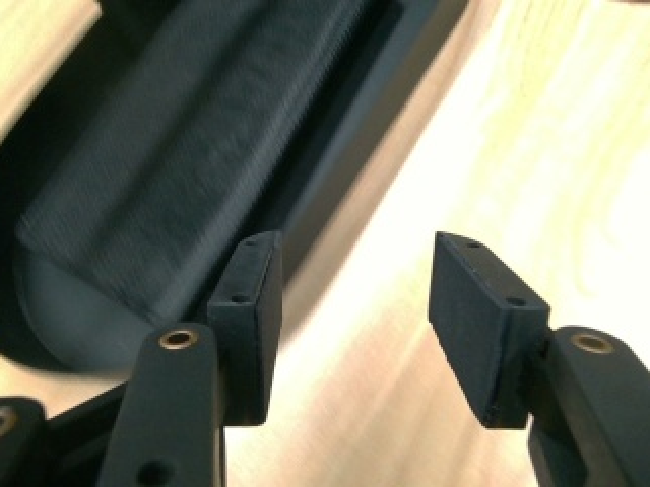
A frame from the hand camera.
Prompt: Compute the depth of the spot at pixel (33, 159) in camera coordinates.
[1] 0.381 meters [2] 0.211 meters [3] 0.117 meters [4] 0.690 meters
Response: [2] 0.211 meters

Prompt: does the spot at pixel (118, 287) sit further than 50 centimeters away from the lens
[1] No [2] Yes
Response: [1] No

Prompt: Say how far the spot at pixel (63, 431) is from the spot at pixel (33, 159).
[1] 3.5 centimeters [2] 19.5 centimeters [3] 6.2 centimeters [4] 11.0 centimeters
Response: [2] 19.5 centimeters

